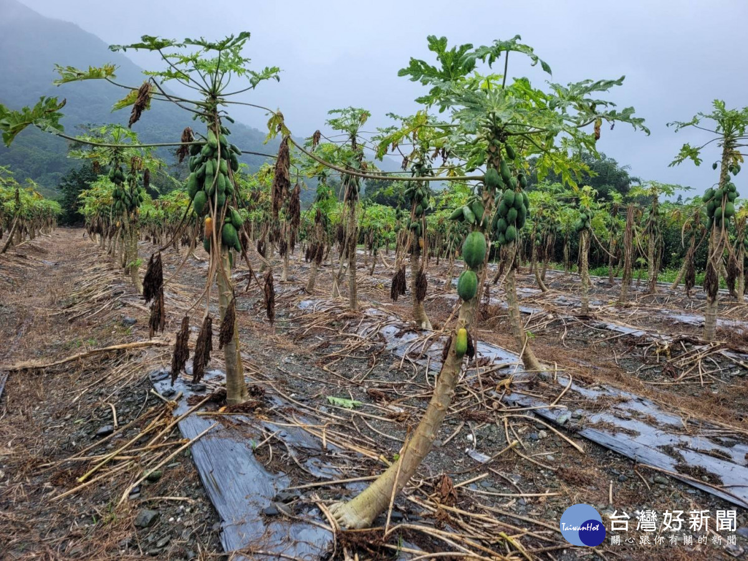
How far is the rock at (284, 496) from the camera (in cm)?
278.7
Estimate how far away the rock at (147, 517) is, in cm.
275.2
